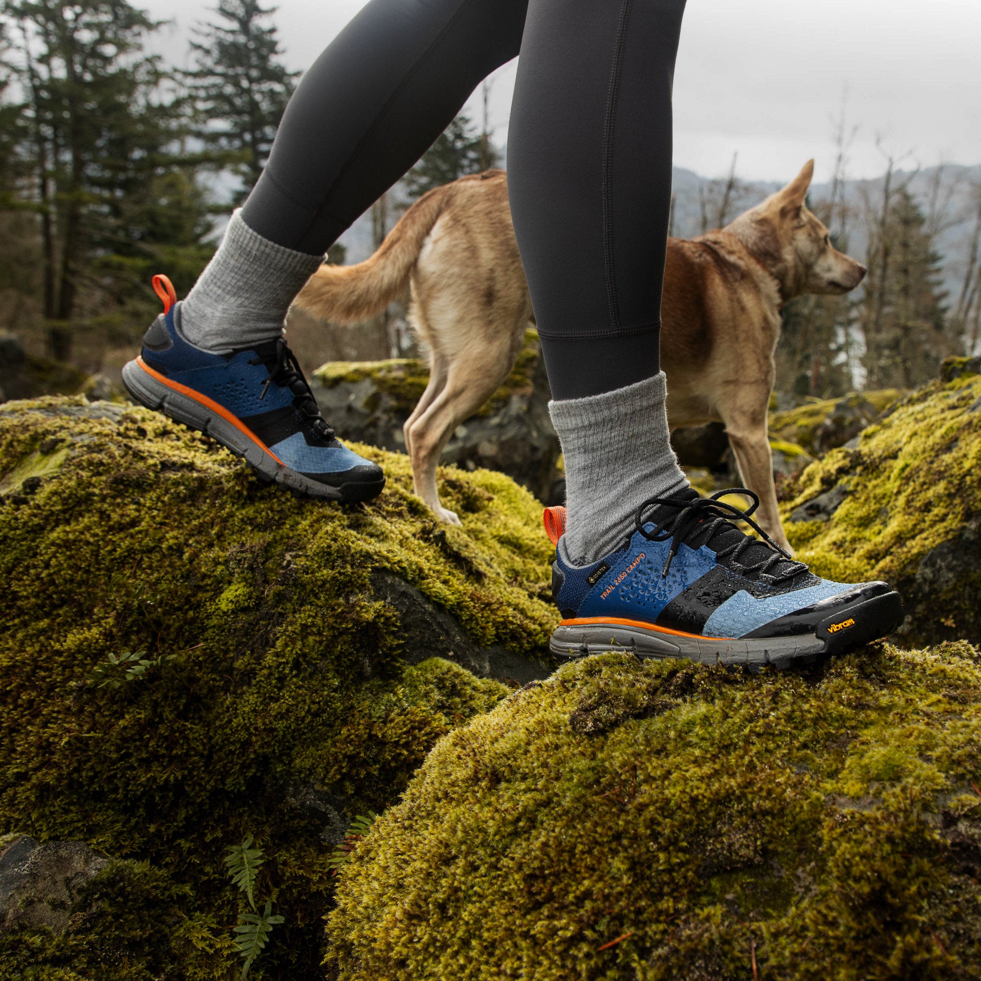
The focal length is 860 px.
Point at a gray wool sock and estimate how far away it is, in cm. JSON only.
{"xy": [613, 464], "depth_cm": 69.0}
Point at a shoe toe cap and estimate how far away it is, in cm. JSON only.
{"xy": [354, 480], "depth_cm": 92.4}
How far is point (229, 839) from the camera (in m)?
0.723
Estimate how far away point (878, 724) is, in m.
0.566
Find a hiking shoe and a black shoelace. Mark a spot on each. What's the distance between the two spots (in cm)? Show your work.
Hiking shoe: pixel (707, 593), depth: about 65.2 cm
Black shoelace: pixel (717, 523), depth: about 68.3 cm
Gap in the image plane: about 5.5 cm
Depth gap = 68.3 - 65.2 = 3.1 cm
Distance = sqrt(gap in the image plane^2 + depth gap^2) = sqrt(5.5^2 + 3.1^2) = 6.3 cm
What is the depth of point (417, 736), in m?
0.757
